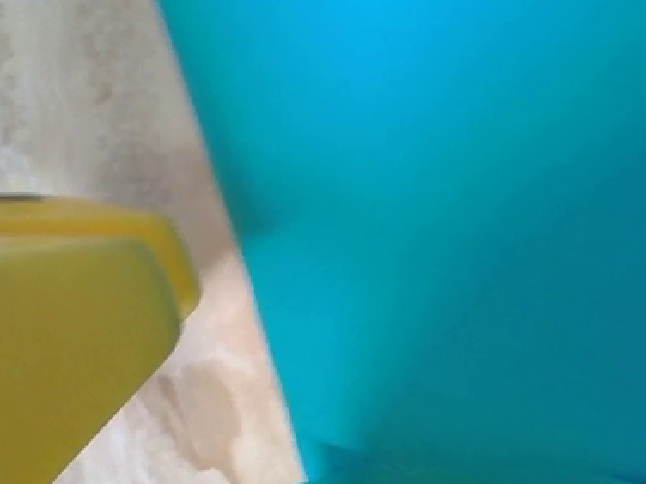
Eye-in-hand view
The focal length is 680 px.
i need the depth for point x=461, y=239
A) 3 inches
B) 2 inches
A
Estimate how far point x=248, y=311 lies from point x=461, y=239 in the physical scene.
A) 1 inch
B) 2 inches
B
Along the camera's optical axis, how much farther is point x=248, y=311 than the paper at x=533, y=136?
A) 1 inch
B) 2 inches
B
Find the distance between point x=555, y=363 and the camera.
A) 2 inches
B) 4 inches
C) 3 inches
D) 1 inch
C
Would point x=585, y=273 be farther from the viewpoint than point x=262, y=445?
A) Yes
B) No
B
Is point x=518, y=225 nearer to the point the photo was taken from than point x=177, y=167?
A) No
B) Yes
B
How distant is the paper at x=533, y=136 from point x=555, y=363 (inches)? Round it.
1 inch.
